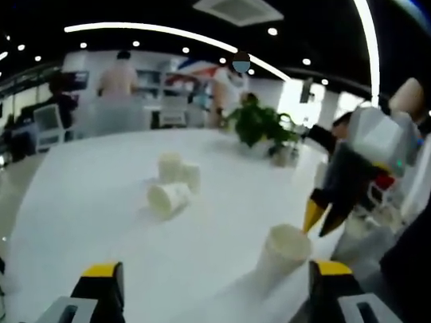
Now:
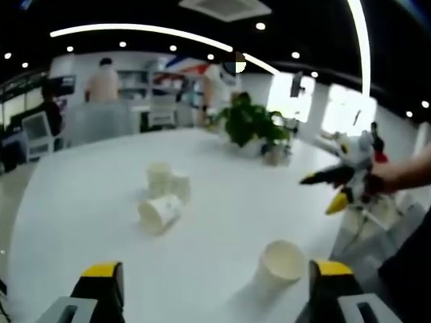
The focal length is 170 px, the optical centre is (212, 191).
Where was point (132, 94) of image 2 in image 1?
[144, 93]
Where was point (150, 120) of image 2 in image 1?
[161, 120]
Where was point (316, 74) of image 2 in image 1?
[326, 82]
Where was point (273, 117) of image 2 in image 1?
[282, 121]
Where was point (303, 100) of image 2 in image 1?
[312, 107]
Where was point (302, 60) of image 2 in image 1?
[313, 67]
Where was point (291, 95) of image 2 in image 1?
[301, 101]
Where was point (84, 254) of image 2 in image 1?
[90, 234]
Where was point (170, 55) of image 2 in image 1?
[183, 57]
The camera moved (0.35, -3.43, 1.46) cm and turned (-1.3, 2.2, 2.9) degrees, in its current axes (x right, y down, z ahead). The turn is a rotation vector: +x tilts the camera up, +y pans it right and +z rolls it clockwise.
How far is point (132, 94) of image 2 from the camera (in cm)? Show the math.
Match in image 1: (144, 93)
Lens distortion: too large to triangulate
Estimated depth ≈ 390.5 cm
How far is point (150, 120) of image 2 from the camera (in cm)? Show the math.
Match in image 1: (161, 120)
Lens distortion: too large to triangulate
Estimated depth ≈ 258.1 cm
